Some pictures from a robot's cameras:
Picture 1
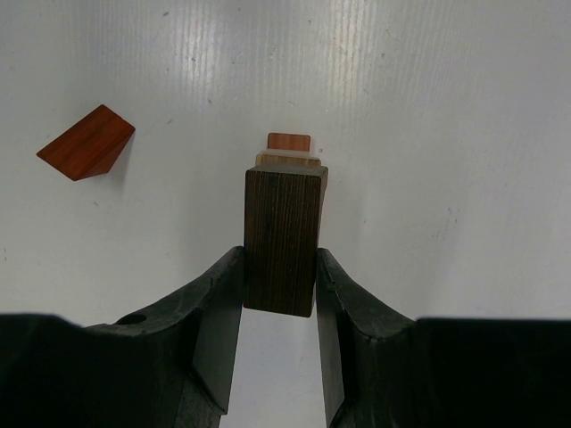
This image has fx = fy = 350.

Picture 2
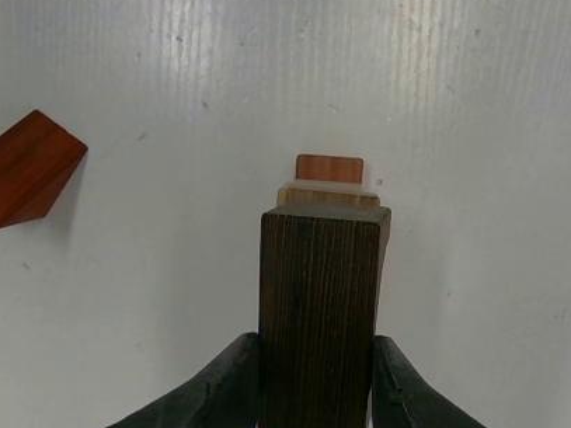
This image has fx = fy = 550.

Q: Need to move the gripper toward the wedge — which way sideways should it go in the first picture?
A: left
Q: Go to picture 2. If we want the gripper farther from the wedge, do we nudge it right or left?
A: right
